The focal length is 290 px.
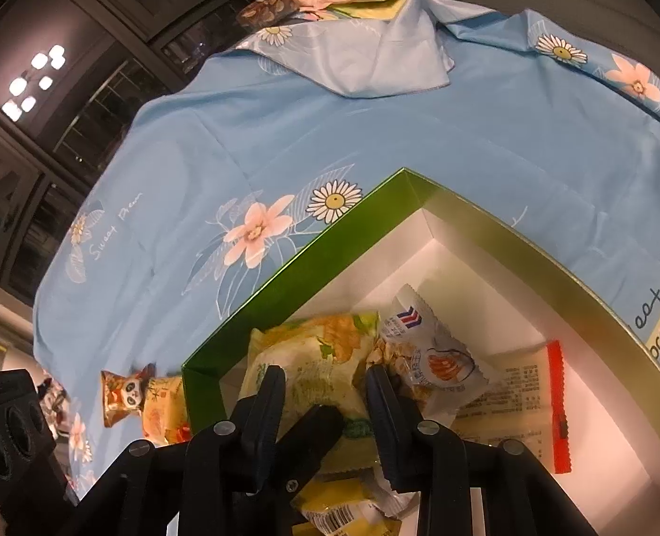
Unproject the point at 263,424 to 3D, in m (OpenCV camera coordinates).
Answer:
(-0.020, 0.046, 0.076)

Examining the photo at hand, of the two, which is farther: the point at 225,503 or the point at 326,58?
the point at 326,58

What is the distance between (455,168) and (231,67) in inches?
16.68

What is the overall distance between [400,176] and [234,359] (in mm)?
165

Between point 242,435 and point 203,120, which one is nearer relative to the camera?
point 242,435

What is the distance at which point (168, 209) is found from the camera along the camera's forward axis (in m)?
0.461

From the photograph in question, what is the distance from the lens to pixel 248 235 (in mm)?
340

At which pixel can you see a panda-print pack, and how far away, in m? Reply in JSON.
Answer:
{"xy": [138, 395], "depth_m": 0.273}

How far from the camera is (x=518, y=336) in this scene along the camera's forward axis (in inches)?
5.54

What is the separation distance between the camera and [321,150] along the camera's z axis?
0.367 metres

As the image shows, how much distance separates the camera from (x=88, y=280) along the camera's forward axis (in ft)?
1.502

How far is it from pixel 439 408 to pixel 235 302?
0.768 feet

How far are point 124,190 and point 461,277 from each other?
0.573 m

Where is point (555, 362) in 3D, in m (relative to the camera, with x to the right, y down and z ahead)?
(0.121, 0.046, 0.114)

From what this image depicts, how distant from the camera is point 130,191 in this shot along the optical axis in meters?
0.447

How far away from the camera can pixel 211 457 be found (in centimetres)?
5.8

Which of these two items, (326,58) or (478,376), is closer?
(478,376)

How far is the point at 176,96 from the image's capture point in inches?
16.03
